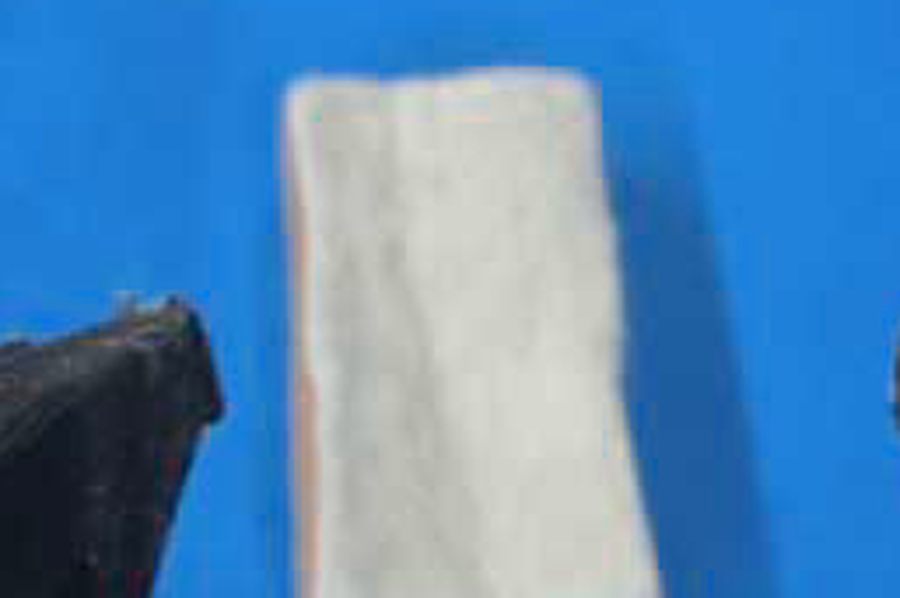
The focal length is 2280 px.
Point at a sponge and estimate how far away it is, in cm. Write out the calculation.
Position in the image: (467, 379)
Edges: (296, 388), (622, 377)
Size in the image = √((622 - 296)² + (388 - 377)²) = 326 px
Actual size ≈ 5.5 cm
Distance = focal length · actual size / size in the image = 2280 · 5.5 / 326 = 38.5 cm
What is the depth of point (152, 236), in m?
0.42
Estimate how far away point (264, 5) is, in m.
0.45
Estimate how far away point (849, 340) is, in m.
0.42
